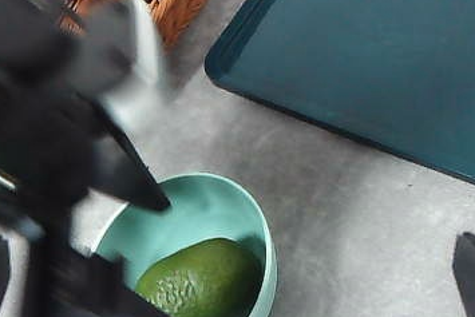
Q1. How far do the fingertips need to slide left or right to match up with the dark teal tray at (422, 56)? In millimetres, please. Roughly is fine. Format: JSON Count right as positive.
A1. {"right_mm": 132}

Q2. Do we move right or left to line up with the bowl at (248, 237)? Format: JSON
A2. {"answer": "right"}

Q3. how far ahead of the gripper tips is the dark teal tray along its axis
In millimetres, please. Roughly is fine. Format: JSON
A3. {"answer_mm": 300}

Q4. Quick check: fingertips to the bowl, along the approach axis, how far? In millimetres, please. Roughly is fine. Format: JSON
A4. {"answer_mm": 222}

